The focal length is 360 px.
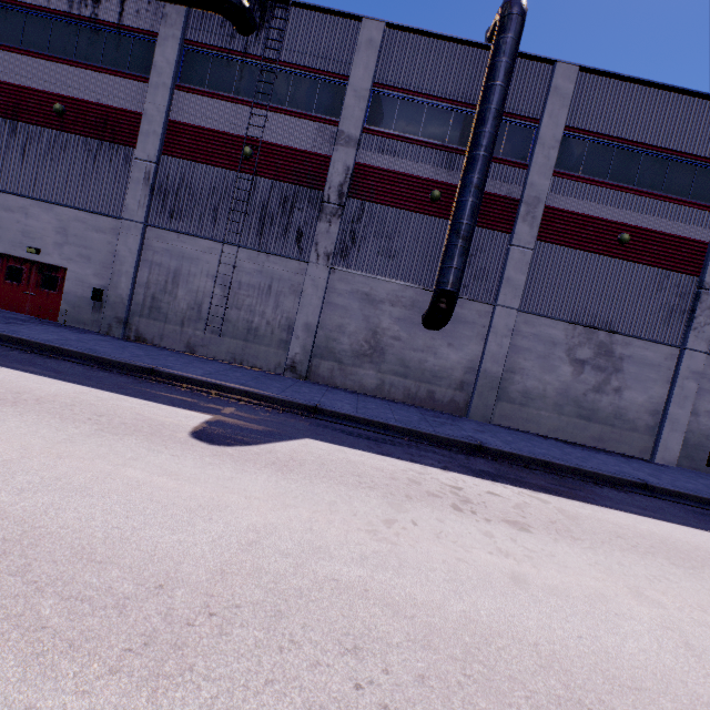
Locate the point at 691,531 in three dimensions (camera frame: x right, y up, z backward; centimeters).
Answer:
(748, -393, -788)

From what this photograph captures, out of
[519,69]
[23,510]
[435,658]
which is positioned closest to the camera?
[435,658]

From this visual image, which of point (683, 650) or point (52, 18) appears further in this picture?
point (52, 18)

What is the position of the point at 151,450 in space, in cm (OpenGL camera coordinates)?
(-328, -154, -571)

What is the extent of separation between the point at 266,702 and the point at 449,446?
8.56 metres

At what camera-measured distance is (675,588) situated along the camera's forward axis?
5.18 m

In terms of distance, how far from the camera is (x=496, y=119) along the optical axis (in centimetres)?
1283

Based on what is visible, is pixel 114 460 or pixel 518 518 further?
pixel 518 518

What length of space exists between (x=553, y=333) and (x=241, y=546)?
49.1 ft

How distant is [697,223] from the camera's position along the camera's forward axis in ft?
48.1

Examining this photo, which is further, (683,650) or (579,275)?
(579,275)

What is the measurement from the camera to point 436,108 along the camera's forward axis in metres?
14.8

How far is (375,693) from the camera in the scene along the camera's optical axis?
2605 mm

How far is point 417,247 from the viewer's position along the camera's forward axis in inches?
587

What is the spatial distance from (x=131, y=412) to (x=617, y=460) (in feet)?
51.4

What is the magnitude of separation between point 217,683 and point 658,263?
1932cm

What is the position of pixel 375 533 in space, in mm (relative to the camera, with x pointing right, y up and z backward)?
(278, -2410, -4805)

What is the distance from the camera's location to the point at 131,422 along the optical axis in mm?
6730

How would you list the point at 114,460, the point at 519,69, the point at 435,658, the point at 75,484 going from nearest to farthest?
the point at 435,658 < the point at 75,484 < the point at 114,460 < the point at 519,69

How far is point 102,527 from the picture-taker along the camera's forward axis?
369 cm

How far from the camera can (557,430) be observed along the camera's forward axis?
15.1 meters

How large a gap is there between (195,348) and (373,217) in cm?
938

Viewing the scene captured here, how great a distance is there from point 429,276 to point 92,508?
44.4ft
